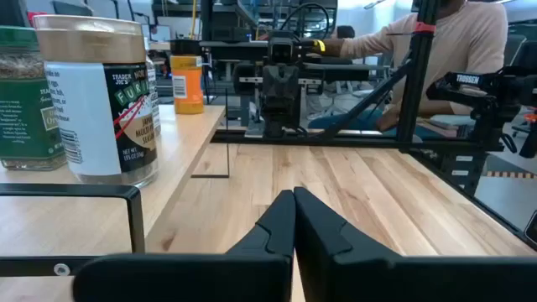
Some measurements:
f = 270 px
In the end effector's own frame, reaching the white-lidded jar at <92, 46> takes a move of 119 millimetres left, 61 millimetres up and 79 millimetres forward.
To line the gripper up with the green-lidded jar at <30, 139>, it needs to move 198 millimetres left.
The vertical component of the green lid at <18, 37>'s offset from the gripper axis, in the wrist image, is 68 millimetres up.
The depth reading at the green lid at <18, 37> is 199 millimetres.
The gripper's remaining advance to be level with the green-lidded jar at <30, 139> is 104 millimetres.
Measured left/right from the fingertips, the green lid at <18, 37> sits 196 millimetres left.
